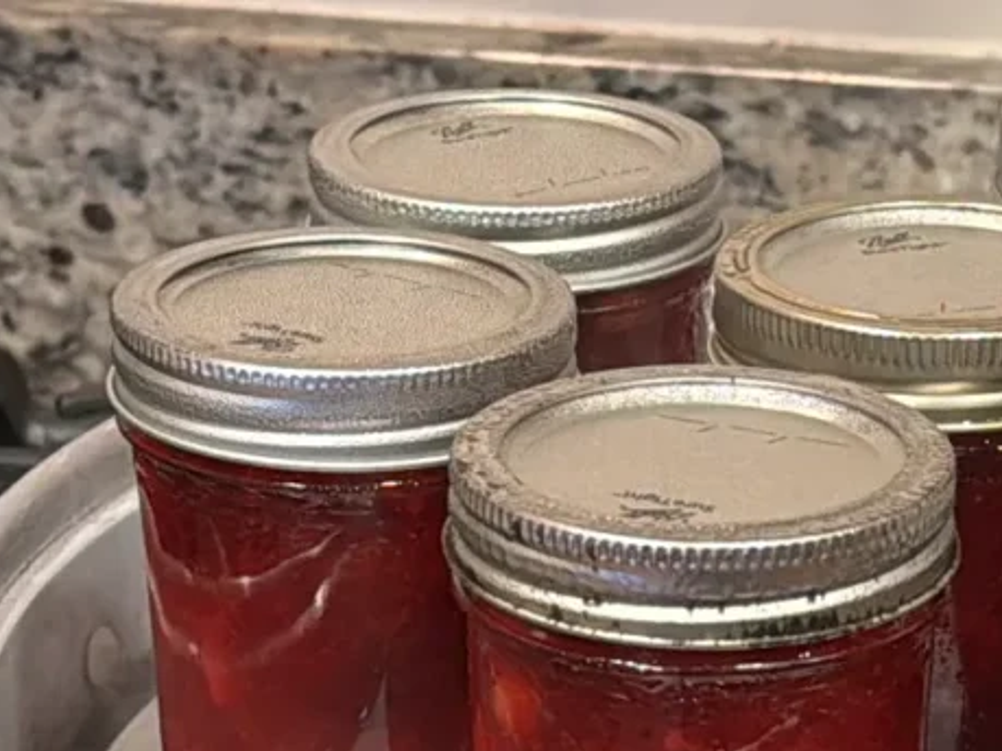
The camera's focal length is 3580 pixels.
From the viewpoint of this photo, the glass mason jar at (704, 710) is 50.6 cm away.
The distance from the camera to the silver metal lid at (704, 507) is 51.0 cm.
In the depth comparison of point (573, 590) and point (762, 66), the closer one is point (573, 590).
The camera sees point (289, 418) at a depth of 54.0 cm.
